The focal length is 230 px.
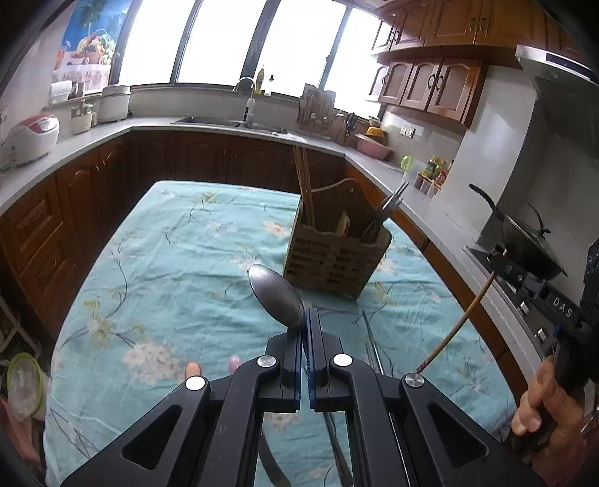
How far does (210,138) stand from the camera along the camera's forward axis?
4.054 feet

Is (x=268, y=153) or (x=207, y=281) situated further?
(x=268, y=153)

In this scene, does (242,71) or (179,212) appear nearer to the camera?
(179,212)

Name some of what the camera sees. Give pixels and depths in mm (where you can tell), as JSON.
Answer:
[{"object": "pink handle", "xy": [235, 360]}, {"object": "teal floral cloth", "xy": [180, 270], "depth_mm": 361}, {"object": "wooden utensil holder", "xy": [335, 254], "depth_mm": 370}, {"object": "orange handle", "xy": [193, 369], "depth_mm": 237}, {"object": "wok", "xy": [524, 239]}, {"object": "metal spoon", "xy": [276, 296], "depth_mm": 98}]

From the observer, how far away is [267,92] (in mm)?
1539

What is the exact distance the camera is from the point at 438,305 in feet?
1.54

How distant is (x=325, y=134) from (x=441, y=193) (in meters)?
1.12

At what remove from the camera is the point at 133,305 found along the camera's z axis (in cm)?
27.7

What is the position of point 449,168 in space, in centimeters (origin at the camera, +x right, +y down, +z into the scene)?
(96.7, -58.1, 121.6)

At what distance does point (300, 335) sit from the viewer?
0.339 ft

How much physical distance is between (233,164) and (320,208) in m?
1.23

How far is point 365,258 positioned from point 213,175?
1359 mm

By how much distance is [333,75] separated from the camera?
162.0 centimetres

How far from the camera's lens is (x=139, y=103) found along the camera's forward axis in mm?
1280

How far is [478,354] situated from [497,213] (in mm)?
631

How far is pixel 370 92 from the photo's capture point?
1668 millimetres

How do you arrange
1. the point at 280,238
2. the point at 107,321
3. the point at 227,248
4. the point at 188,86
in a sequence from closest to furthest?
the point at 107,321, the point at 227,248, the point at 280,238, the point at 188,86

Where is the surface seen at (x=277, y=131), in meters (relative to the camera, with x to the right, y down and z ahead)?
(-0.178, -0.929, 1.537)
